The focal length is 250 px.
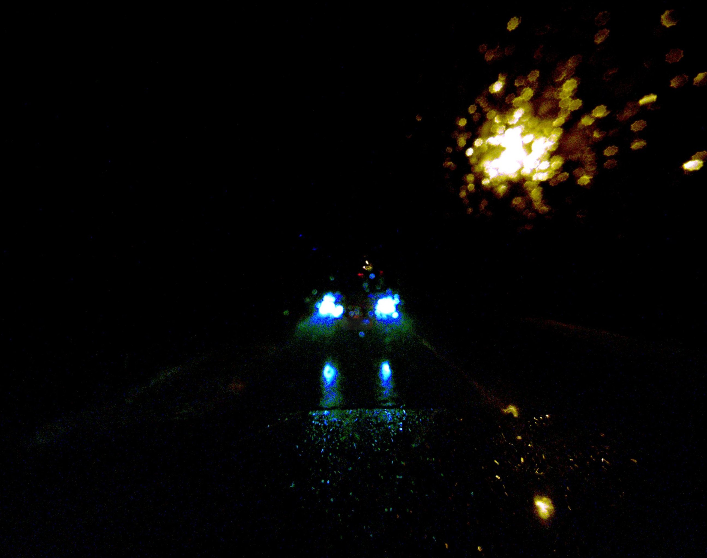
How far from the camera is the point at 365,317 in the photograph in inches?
235

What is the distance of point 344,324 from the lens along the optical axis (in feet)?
19.3

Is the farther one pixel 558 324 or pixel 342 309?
pixel 558 324

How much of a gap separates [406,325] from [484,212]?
879 cm

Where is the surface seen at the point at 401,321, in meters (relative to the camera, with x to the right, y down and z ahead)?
(1.78, 1.52, 9.52)

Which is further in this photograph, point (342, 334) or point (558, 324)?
point (558, 324)

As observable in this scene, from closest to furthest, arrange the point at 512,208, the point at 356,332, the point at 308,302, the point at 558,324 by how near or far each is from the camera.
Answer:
the point at 356,332 → the point at 558,324 → the point at 512,208 → the point at 308,302

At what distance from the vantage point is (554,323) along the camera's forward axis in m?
8.47

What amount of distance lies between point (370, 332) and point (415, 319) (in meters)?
4.44

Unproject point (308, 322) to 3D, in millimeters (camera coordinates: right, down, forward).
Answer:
(-1845, 1592, 9789)

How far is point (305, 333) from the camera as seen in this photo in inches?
301

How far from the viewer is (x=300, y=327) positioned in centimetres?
866

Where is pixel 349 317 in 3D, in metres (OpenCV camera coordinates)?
(-0.13, 0.86, 5.94)

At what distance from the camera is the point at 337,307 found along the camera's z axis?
6.18 m

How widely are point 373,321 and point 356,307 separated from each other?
0.54 meters

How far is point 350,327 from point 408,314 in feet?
19.5

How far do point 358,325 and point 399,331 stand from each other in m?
2.28

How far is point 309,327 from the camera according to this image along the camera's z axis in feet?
29.1

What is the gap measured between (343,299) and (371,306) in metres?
0.92

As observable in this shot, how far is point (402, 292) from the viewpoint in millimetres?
28019

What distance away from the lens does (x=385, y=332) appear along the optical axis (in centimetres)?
598

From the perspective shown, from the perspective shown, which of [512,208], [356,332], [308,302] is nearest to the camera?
[356,332]
